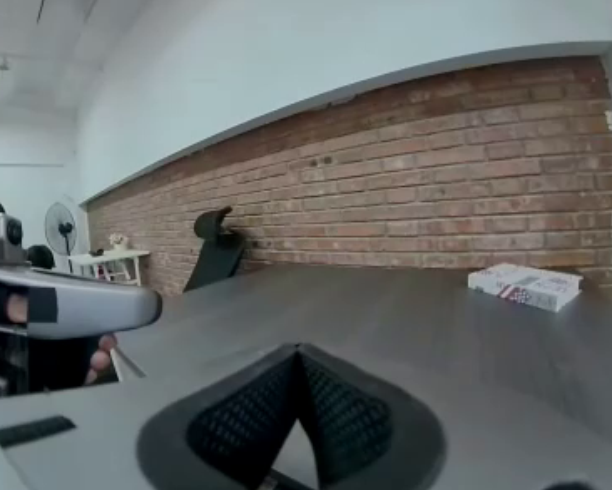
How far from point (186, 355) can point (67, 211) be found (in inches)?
158.28

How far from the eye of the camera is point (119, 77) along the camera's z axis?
178.7cm

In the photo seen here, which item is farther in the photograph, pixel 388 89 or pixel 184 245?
pixel 184 245

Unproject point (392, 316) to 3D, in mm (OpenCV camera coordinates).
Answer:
(188, 160, 535)

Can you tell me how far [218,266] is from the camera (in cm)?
111.8

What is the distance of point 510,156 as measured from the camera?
0.633 m

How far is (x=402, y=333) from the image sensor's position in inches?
18.02

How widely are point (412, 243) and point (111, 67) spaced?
3355 millimetres

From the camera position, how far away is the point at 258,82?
3.081 feet

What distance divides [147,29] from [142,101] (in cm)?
70.5

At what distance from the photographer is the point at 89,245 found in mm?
3244

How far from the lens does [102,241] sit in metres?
2.847

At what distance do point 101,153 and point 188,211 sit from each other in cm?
178.4

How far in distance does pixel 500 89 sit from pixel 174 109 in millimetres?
1628

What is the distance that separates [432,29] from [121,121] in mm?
2433

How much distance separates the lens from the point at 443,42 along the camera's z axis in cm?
55.8

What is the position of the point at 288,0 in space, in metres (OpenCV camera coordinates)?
(-0.068, -1.025, 0.781)

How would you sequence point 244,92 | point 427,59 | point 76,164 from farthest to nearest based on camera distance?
point 76,164 → point 244,92 → point 427,59

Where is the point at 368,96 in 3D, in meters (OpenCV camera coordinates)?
(0.240, -0.554, 0.835)

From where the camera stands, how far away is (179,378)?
0.364m

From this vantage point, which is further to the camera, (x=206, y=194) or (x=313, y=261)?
(x=206, y=194)

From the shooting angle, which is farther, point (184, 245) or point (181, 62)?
point (184, 245)

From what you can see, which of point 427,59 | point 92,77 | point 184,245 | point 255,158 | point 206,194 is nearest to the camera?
point 427,59
